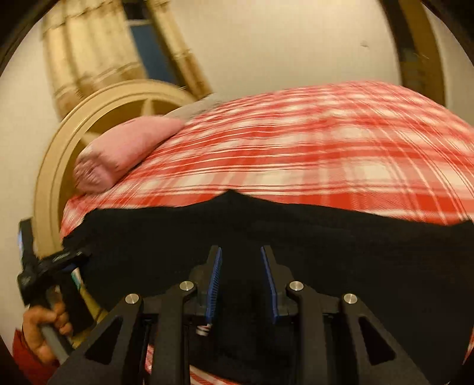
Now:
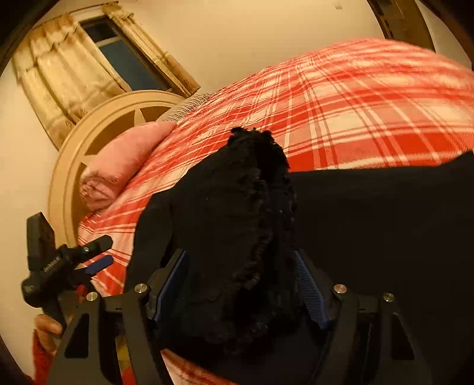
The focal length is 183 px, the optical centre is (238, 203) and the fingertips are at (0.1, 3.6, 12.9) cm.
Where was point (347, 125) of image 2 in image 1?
[378, 176]
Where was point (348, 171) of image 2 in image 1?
[381, 217]
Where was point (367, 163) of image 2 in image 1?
[395, 213]
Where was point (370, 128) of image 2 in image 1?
[396, 183]
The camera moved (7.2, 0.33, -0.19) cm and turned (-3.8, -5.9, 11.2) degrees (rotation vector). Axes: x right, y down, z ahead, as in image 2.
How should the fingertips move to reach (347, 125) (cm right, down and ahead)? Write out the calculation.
In image 1: (378, 176)
Lens distortion: too large to triangulate
Depth by eye ~ 17.8 cm
Right of the camera ~ 13.3 cm
Down from the camera ~ -9.5 cm
Offset = (right, down, depth) - fingertips = (13.3, -9.5, 17.8) - (0.1, 3.6, 12.9) = (13.2, -13.1, 4.9) cm
Between the fingers? no
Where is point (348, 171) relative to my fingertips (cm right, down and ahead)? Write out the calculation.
In image 1: (381, 217)
Lens distortion: too large to triangulate
Depth by eye ~ 13.2 cm
Right of the camera ~ 9.2 cm
Down from the camera ~ -2.7 cm
Offset = (right, down, depth) - fingertips = (9.2, -2.7, 13.2) - (0.1, 3.6, 12.9) = (9.1, -6.3, 0.3) cm
Between the fingers? no
